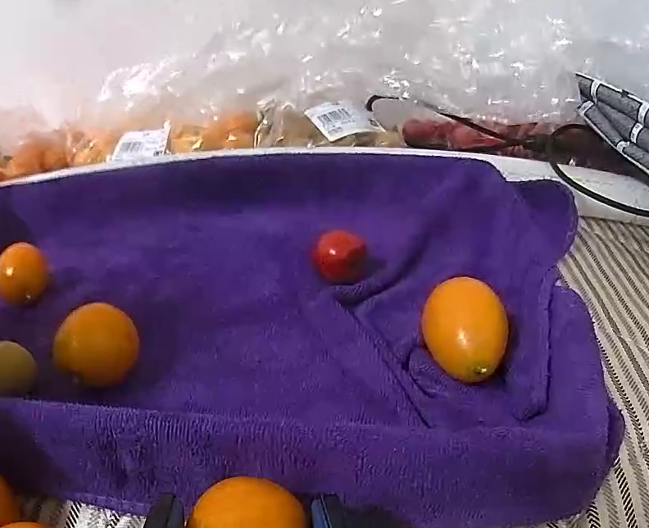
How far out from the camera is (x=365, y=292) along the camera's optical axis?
22.0 centimetres

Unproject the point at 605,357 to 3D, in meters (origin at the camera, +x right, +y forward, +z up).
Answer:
(0.126, 0.197, -0.034)

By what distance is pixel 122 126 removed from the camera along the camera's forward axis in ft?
1.333

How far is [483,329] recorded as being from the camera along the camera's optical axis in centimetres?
16.5

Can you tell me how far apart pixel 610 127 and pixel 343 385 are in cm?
27.7

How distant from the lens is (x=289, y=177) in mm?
296

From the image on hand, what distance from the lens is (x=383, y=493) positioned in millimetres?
122

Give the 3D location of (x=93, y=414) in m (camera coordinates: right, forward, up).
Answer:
(-0.065, 0.127, -0.041)

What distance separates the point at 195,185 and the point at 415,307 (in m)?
0.163

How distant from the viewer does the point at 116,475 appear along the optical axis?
0.428 ft

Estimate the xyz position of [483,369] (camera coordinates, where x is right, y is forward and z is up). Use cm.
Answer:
(5.4, 16.2, -3.3)

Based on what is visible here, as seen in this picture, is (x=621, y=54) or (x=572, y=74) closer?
(x=572, y=74)

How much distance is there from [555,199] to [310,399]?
18.9 cm

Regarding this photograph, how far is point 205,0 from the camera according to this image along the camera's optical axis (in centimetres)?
41.0

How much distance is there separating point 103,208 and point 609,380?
0.989 ft

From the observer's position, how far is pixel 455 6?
368mm

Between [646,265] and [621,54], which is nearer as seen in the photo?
[646,265]

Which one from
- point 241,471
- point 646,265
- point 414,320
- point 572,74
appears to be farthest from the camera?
point 572,74

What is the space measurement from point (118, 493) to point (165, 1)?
43.0 centimetres

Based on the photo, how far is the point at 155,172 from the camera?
0.306m

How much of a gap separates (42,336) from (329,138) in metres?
0.226

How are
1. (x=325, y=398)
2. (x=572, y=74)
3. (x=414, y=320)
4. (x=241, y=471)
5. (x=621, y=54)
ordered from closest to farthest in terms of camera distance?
1. (x=241, y=471)
2. (x=325, y=398)
3. (x=414, y=320)
4. (x=572, y=74)
5. (x=621, y=54)

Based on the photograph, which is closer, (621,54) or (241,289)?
(241,289)
